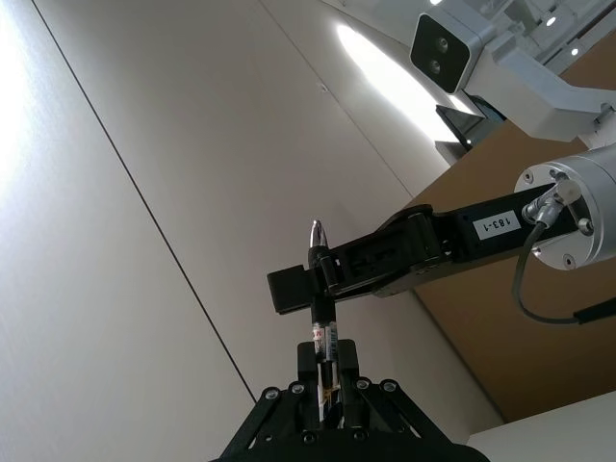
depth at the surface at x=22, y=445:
15.5 inches.
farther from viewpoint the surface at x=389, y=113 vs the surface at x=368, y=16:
The surface at x=368, y=16.
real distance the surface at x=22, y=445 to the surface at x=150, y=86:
28.1 inches.
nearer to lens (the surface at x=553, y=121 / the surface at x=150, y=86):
The surface at x=553, y=121.
